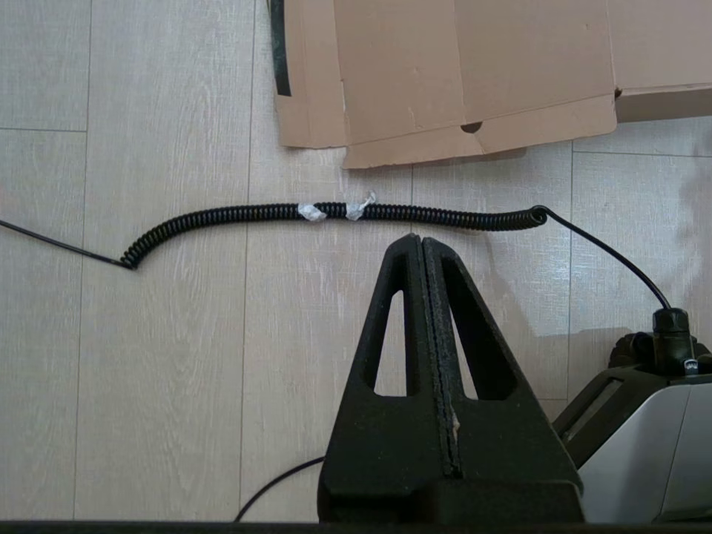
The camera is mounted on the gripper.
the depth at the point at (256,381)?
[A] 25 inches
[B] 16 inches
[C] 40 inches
A
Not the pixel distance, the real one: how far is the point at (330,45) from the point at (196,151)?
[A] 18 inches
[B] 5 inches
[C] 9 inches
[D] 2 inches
C
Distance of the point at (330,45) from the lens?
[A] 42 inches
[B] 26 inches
B
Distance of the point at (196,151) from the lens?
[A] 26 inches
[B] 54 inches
A
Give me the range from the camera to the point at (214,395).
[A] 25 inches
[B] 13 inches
A
